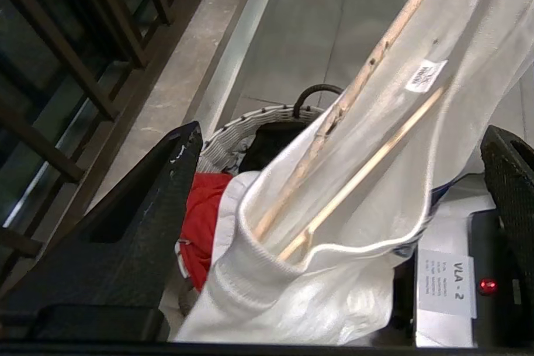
How broad is the small white sticker seen at <444, 269> (cm)? Reply in plain English.
Something like 9 cm.
How far away from the viewer does the red cloth seen at <211, 182> sit (cm)? Reply in plain English.
Maybe 62 cm.
